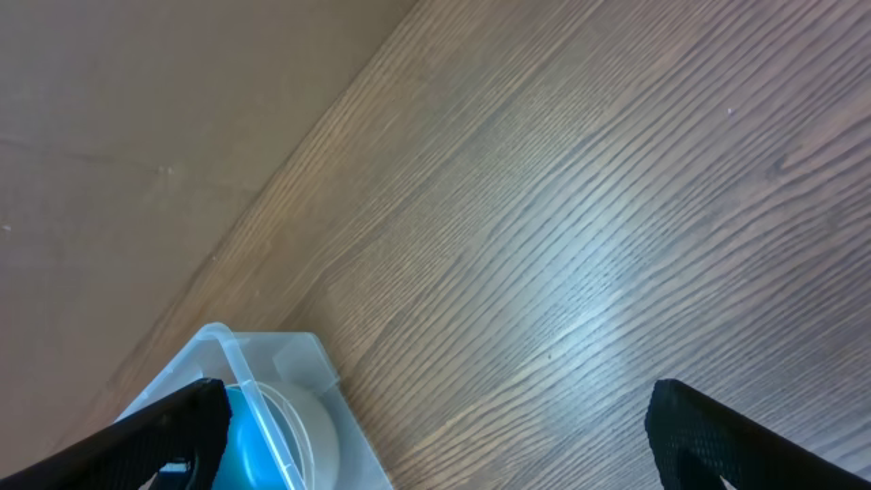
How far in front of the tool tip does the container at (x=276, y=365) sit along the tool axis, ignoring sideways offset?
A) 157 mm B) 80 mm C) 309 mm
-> C
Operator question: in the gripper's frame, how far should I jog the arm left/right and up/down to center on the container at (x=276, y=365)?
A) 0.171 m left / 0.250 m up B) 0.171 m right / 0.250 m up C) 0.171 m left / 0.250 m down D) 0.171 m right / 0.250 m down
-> C
